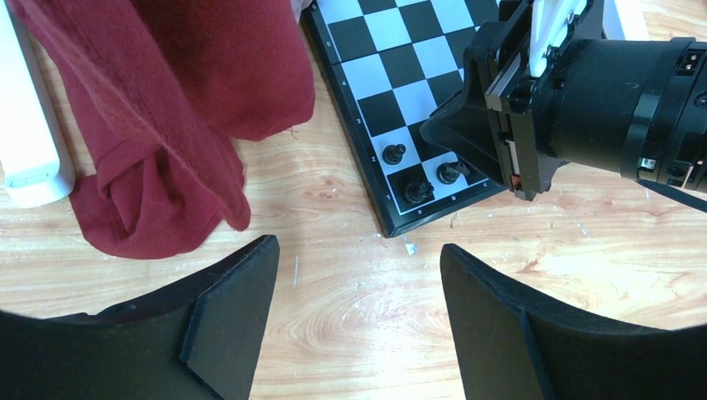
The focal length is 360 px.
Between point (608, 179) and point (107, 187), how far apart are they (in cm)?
42.0

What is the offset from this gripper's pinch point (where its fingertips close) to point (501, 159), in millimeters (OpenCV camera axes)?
(79, -43, 49)

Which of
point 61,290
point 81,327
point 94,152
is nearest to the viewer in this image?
point 81,327

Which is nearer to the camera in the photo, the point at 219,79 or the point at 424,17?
the point at 219,79

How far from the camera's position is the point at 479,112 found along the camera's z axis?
0.207m

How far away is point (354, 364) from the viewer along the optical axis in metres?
0.277

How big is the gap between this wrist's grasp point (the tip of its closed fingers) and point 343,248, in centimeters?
13.7

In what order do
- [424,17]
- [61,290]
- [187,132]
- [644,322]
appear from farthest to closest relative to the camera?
[644,322], [424,17], [61,290], [187,132]

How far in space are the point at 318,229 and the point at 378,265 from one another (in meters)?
0.056

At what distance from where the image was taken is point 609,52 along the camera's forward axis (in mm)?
149

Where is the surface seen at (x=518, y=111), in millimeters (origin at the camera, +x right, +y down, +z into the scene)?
(66, -38, 148)

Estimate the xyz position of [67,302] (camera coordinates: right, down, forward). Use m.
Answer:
(-0.195, 0.066, 0.237)

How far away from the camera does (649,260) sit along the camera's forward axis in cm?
35.5

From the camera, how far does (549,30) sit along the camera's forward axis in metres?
0.140

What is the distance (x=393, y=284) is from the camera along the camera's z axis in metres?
0.291

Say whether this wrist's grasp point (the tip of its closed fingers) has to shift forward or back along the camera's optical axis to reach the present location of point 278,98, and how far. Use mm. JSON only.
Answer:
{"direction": "forward", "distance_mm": 24}

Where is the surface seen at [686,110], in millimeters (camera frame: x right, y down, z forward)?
(119, -34, 130)

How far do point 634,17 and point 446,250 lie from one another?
1.247ft

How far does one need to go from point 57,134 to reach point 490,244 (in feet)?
1.095

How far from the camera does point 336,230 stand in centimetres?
28.4

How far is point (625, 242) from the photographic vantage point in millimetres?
350

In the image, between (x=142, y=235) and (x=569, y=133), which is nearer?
(x=569, y=133)

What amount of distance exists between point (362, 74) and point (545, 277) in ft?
0.791

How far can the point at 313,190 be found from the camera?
0.929 ft

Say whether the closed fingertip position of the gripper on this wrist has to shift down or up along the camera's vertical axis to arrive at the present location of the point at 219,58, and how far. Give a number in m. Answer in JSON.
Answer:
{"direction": "up", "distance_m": 0.071}

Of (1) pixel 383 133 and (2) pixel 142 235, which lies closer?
(2) pixel 142 235

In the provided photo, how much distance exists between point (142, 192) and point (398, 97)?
0.639 feet
